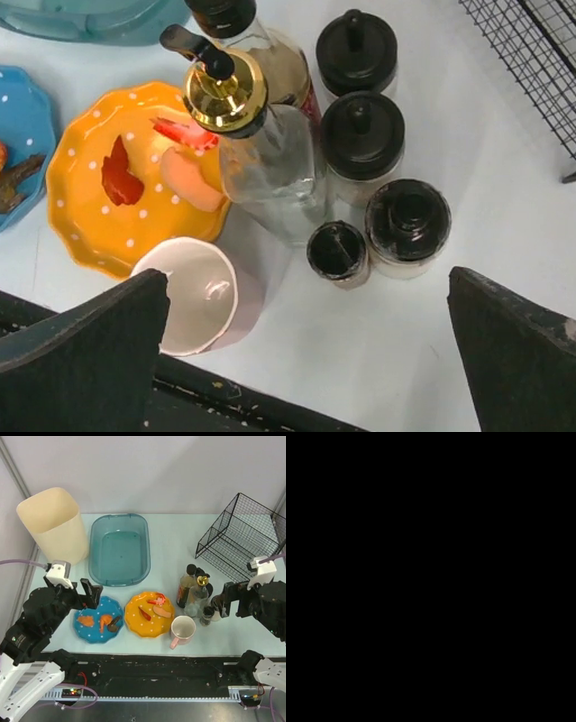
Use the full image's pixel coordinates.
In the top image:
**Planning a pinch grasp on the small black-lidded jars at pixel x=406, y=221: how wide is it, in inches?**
I'd estimate 2 inches.

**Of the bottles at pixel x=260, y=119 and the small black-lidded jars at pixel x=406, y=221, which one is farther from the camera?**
The small black-lidded jars sits farther back.

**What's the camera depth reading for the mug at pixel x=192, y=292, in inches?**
I'd say 15 inches.

